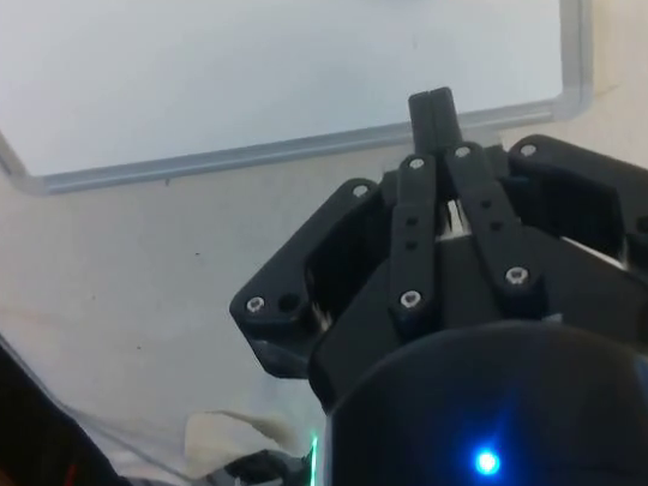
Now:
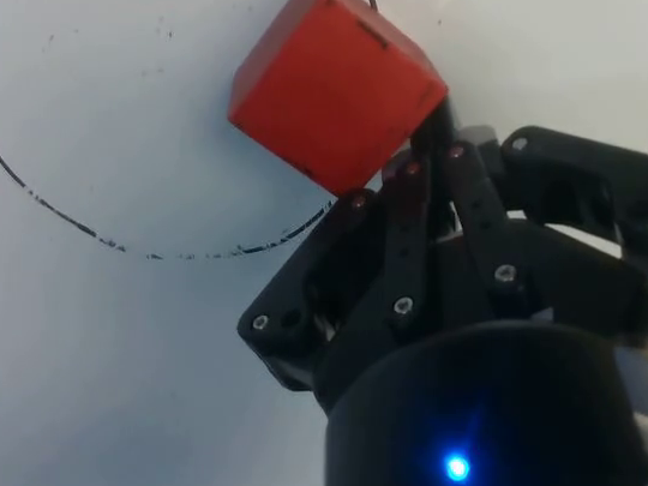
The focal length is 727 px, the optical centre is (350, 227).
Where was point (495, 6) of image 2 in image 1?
out of view
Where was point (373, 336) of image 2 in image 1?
moved
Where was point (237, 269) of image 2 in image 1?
out of view
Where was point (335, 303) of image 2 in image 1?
moved
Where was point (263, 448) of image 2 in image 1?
out of view
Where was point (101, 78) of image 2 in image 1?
out of view
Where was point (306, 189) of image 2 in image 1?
out of view
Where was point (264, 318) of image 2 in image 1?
moved
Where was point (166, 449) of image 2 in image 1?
out of view
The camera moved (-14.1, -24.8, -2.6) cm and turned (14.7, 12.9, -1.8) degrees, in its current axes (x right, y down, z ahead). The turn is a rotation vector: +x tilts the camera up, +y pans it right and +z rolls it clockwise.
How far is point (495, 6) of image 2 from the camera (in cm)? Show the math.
Match in image 1: out of view, so can't triangulate
Depth ≈ 26.5 cm
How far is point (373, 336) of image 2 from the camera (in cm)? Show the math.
Match in image 1: it moved, so can't triangulate
Depth ≈ 14.0 cm
